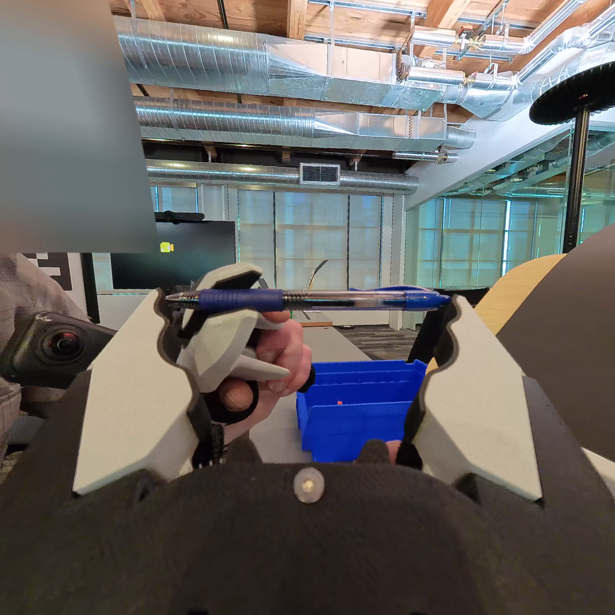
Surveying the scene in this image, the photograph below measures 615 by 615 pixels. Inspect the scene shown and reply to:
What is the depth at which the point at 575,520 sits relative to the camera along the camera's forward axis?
1.92 inches

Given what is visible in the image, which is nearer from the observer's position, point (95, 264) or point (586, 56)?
point (586, 56)

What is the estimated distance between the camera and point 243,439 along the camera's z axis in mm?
61

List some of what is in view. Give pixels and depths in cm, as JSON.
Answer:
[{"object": "blue bin", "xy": [359, 419], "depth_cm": 40.5}, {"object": "bench", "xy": [276, 432], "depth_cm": 49.7}]

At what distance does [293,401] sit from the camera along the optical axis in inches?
24.75

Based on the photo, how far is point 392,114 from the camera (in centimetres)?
328.2

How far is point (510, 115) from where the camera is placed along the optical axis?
2.801m

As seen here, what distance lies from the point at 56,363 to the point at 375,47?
3.859 meters

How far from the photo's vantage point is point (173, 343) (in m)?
0.100

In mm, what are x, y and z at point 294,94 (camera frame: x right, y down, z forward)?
(-125, -2100, 2550)

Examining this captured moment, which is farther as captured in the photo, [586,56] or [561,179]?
[561,179]

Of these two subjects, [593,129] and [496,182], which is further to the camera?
[496,182]

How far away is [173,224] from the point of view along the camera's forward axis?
358.8 cm

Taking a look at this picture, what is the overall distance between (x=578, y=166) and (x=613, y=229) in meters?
1.490

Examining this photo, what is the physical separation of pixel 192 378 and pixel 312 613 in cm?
5.7

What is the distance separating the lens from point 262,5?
2.332 metres

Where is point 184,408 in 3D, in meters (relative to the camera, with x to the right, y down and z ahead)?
(-0.032, 0.027, 0.068)

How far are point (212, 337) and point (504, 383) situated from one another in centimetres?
10.7
